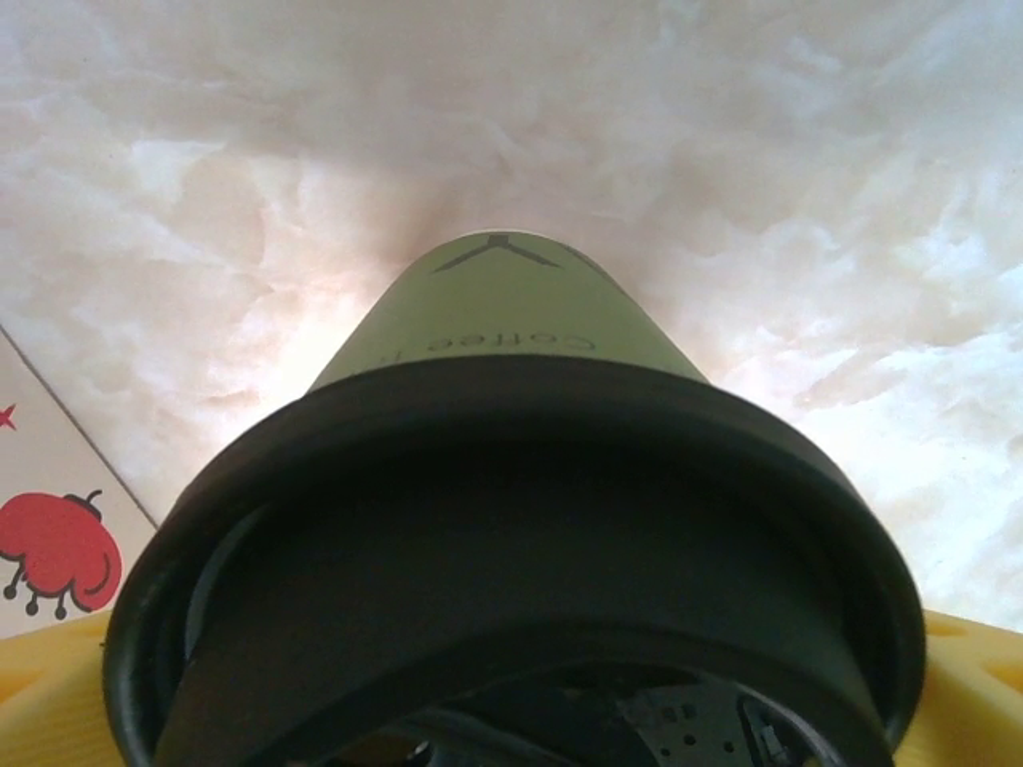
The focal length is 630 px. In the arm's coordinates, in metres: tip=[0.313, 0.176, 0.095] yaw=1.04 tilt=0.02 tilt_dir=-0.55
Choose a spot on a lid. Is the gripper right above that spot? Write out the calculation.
Lid: pixel (512, 545)
Going straight down, the gripper lands at: (512, 373)
Offset right in the picture ~ -0.001 m
Offset up in the picture ~ 0.039 m, after correcting for the viewing angle (in raw pixels, the point is below the landing spot)
Picture right, in the arm's axes = (cos(yaw), sin(yaw)) = (cos(1.04), sin(1.04)) = (0.506, 0.862)
Picture up, in the arm's axes = (-sin(yaw), cos(yaw)) = (-0.862, 0.506)
Move = offset right * picture right + offset up * picture up = -0.001 * (0.506, 0.862) + 0.039 * (-0.862, 0.506) = (-0.034, 0.019) m
Goal = tip + move = (0.313, 0.176) + (-0.034, 0.019) = (0.279, 0.195) m
Distance to move = sqrt((-0.034)**2 + 0.019**2) = 0.039 m
Lined up (within 0.02 m)? 0.039 >= 0.02, so no
